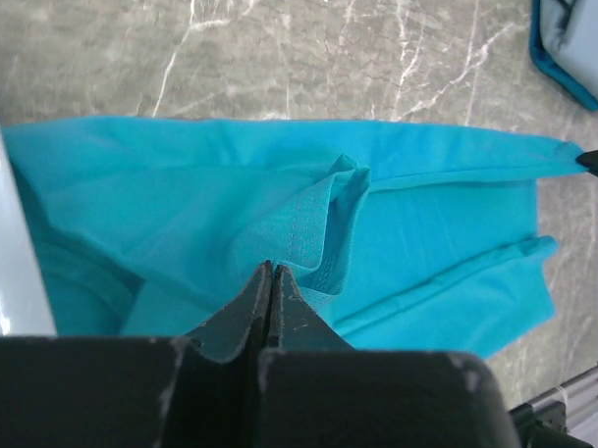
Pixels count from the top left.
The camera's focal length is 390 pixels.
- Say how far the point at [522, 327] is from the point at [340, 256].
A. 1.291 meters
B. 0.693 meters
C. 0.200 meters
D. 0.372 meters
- D. 0.372 meters
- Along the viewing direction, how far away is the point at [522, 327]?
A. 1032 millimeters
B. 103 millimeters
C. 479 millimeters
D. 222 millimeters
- C. 479 millimeters
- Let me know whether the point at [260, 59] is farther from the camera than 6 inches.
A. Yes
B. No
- A. Yes
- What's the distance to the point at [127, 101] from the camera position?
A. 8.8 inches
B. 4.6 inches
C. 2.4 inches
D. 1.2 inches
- A. 8.8 inches
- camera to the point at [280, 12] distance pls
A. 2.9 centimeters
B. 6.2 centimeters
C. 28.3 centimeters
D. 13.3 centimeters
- C. 28.3 centimeters
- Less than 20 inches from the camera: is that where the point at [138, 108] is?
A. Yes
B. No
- A. Yes
